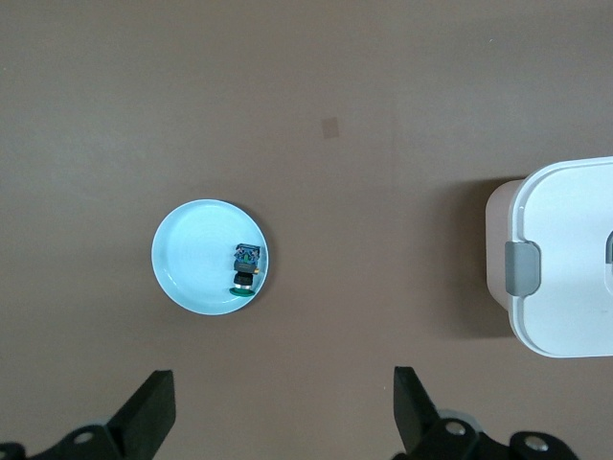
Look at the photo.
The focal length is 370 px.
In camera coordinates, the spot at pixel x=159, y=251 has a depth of 584 millimetres.
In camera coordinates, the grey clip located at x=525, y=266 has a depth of 427 millimetres.
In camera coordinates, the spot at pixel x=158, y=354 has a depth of 622 millimetres.
